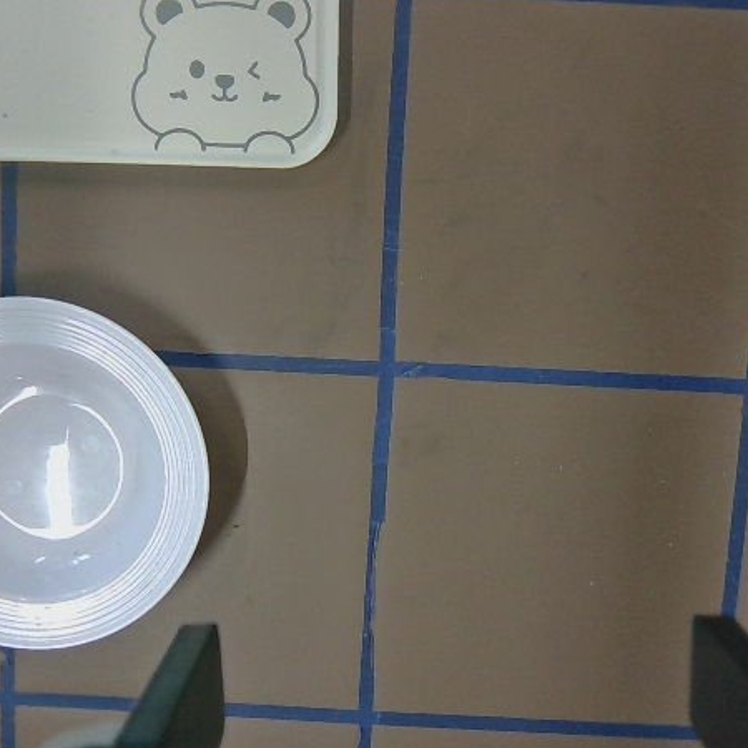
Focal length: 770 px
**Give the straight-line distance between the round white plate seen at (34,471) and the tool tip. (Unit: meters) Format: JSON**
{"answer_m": 0.425}

